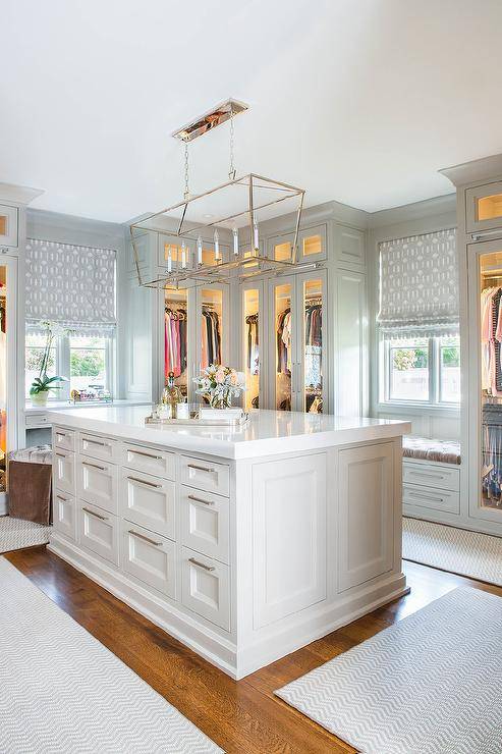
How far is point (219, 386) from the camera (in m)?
3.06
